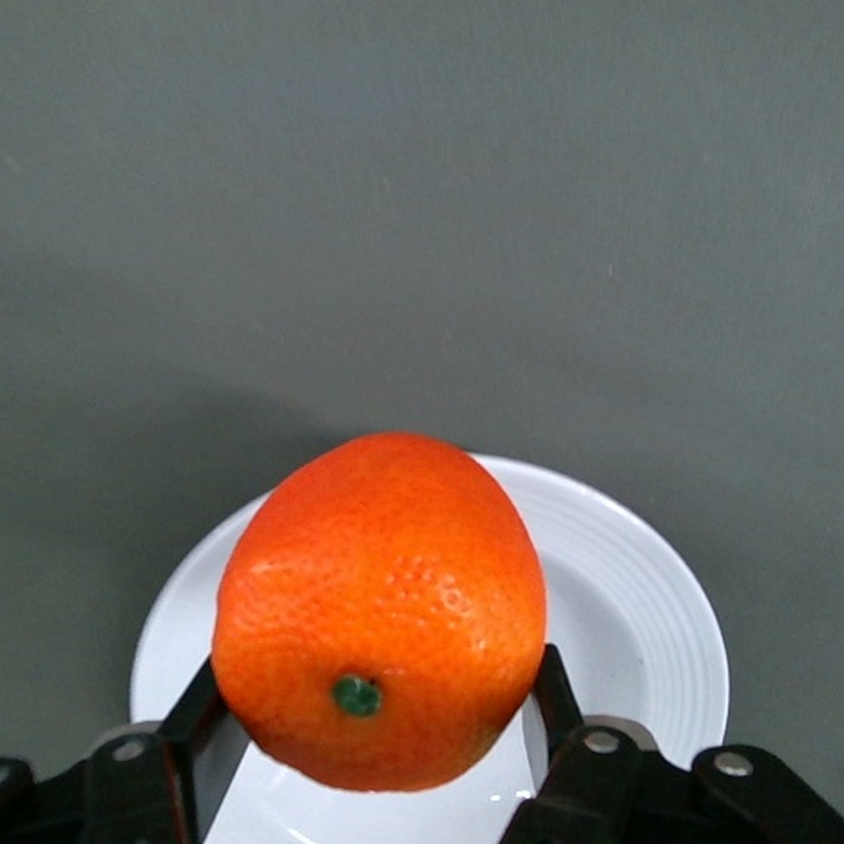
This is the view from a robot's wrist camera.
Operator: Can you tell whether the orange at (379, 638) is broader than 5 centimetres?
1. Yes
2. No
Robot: 1.
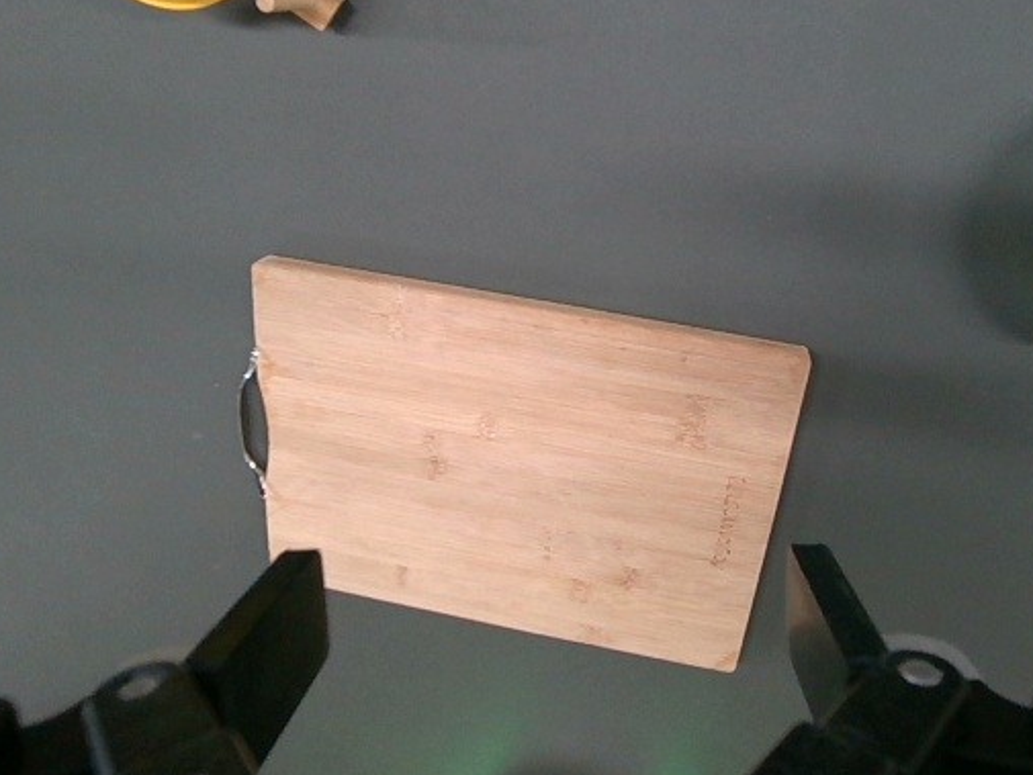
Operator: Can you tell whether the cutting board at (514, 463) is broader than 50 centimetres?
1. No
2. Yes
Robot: 1.
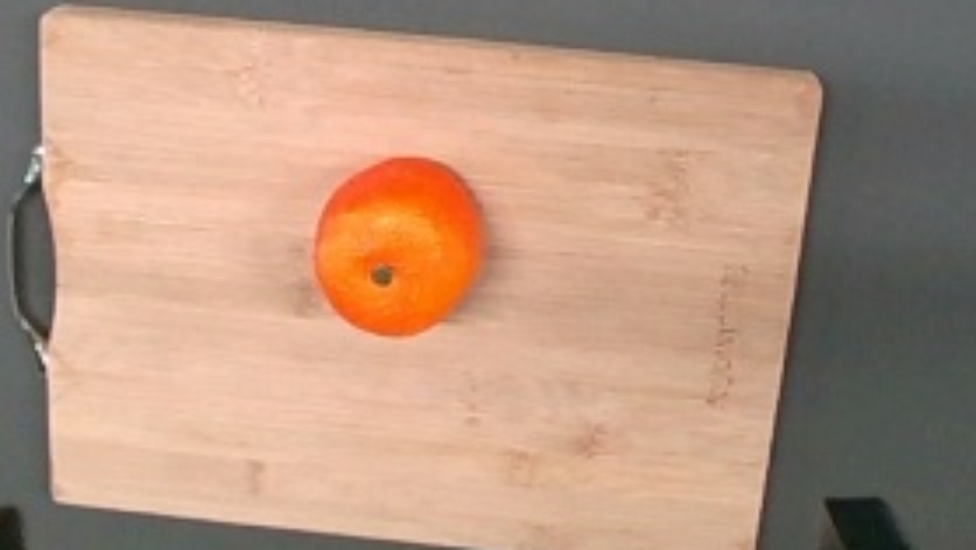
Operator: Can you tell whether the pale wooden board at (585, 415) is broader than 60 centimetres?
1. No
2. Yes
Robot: 1.
